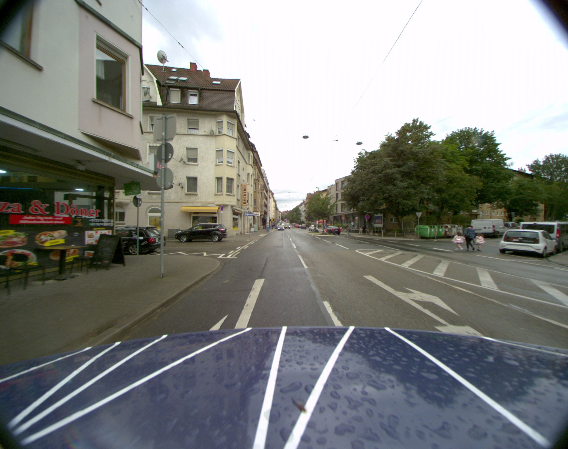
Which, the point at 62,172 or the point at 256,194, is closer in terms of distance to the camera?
the point at 62,172

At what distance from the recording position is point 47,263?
192 inches

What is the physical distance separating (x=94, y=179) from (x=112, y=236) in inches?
72.9

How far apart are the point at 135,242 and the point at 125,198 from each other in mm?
5055

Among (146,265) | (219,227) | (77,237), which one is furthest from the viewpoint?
(219,227)

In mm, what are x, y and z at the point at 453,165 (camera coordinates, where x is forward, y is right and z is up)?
(32166, 27134, 9883)

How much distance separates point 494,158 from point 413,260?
45330mm

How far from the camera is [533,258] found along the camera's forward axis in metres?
11.1

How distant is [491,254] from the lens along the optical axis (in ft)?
40.3

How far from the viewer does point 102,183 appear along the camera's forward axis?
6.33 m

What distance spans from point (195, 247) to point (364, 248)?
39.2 feet

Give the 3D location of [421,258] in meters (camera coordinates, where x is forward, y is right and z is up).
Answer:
(10.05, 6.85, -1.60)

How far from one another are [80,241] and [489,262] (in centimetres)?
1616

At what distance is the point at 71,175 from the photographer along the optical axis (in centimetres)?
541

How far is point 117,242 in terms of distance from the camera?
20.0 ft

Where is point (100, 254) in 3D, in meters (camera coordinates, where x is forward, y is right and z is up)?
(5.94, -5.49, -0.82)

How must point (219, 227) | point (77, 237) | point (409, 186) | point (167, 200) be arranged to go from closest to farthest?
point (77, 237) → point (219, 227) → point (167, 200) → point (409, 186)

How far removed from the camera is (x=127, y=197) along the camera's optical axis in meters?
6.77

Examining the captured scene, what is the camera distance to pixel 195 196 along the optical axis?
851 inches

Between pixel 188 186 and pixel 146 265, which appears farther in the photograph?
pixel 188 186

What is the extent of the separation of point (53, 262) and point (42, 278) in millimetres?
508

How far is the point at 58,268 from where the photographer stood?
490cm
